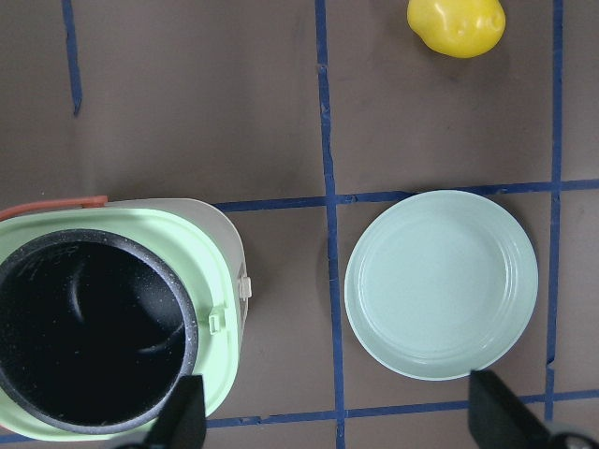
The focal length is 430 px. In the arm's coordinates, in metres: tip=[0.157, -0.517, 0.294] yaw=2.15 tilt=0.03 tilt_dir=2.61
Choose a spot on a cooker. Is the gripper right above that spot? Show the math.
Cooker: at (103, 328)
Spot straight below the gripper: (307, 256)
Error right in the picture ≈ -0.185 m
Error up in the picture ≈ -0.049 m
Picture right, in the arm's axes = (cos(yaw), sin(yaw)) = (cos(2.15), sin(2.15)) = (-0.547, 0.837)
Picture up, in the arm's axes = (-sin(yaw), cos(yaw)) = (-0.837, -0.547)
Move = error right × picture right + error up × picture up = -0.185 × (-0.547, 0.837) + (-0.049) × (-0.837, -0.547) = (0.142, -0.128) m
New position = tip + move = (0.157, -0.517) + (0.142, -0.128) = (0.299, -0.645) m
Length of the move = √(0.142² + (-0.128)²) = 0.191 m
Lined up (within 0.02 m)? 0.191 ≥ 0.02, so no
